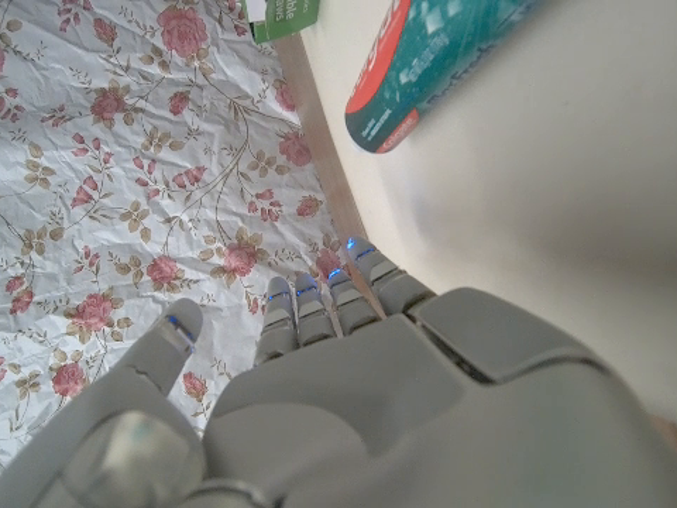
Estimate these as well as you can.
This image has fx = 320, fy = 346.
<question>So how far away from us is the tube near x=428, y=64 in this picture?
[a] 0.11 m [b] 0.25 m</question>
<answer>[a] 0.11 m</answer>
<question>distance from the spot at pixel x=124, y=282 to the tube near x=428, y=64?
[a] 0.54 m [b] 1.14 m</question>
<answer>[a] 0.54 m</answer>
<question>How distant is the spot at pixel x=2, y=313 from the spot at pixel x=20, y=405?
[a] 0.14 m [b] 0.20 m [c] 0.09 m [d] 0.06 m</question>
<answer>[a] 0.14 m</answer>
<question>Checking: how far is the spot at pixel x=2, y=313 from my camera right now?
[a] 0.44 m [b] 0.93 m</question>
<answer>[a] 0.44 m</answer>
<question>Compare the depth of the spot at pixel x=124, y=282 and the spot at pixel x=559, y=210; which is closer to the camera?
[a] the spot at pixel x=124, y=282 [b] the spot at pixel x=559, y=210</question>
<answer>[b] the spot at pixel x=559, y=210</answer>
